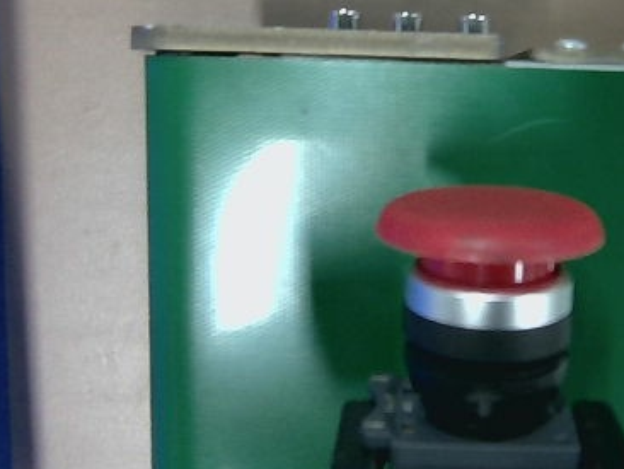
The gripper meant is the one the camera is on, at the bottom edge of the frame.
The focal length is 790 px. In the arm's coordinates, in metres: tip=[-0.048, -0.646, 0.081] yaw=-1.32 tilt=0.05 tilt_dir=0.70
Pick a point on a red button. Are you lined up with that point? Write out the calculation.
Red button: pixel (486, 265)
Spot straight below the gripper: (488, 447)
Error right in the picture ≈ 0.000 m
Error up in the picture ≈ 0.042 m
Picture right, in the arm's axes = (cos(yaw), sin(yaw)) = (cos(-1.32), sin(-1.32)) = (0.248, -0.969)
Picture up, in the arm's axes = (-sin(yaw), cos(yaw)) = (0.969, 0.248)
Move = error right × picture right + error up × picture up = 0.000 × (0.248, -0.969) + 0.042 × (0.969, 0.248) = (0.041, 0.010) m
Goal = tip + move = (-0.048, -0.646) + (0.041, 0.010) = (-0.007, -0.636) m
Length of the move = √(0.041² + 0.010²) = 0.042 m
Lined up (within 0.02 m)? 0.042 ≥ 0.02, so no
